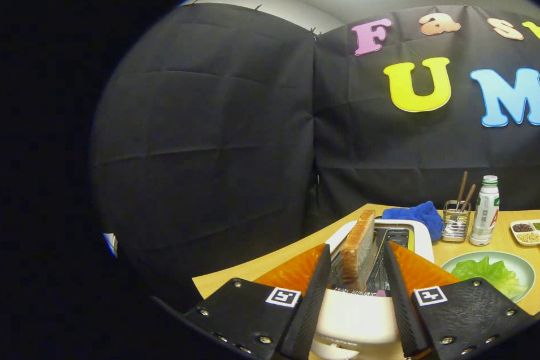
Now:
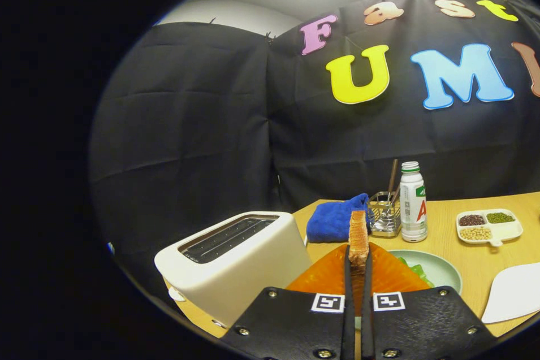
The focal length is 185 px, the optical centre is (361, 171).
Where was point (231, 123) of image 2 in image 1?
[276, 116]
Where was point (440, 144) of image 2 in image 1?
[493, 159]
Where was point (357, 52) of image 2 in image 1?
[416, 60]
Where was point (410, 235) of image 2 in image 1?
[480, 239]
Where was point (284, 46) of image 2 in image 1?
[334, 44]
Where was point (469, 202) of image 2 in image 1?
[519, 213]
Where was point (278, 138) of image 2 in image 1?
[324, 137]
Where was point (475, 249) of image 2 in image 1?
[528, 249]
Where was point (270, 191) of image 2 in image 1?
[308, 191]
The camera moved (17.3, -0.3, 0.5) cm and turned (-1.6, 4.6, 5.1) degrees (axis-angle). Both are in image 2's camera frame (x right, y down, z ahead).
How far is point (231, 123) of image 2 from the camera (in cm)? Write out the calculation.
In image 1: (276, 116)
Lens distortion: too large to triangulate
Depth ~ 78.5 cm
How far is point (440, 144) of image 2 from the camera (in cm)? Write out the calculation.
In image 1: (493, 159)
Lens distortion: too large to triangulate
Depth ~ 61.7 cm
